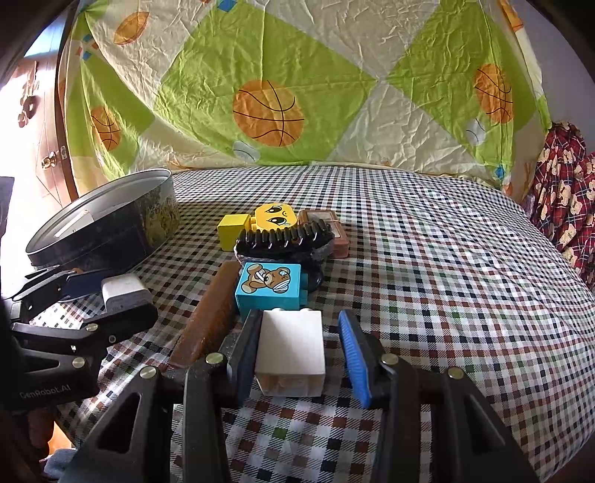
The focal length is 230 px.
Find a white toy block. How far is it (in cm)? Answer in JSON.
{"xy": [290, 356], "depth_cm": 9.5}
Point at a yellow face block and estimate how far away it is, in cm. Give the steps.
Pixel: (271, 215)
Endpoints: (252, 218), (294, 214)
Size in the image = √((294 - 252)² + (218 - 214)²) = 42 px
Physical size ≈ 4.0 cm
Depth = focal length × physical size / size in the image = 230 × 4.0 / 42 = 21.9 cm
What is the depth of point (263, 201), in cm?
32.8
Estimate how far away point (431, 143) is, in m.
0.40
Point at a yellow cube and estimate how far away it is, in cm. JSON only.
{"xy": [230, 227], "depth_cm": 20.8}
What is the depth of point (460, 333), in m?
0.13
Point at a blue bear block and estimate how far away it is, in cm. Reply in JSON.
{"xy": [265, 285], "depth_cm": 13.5}
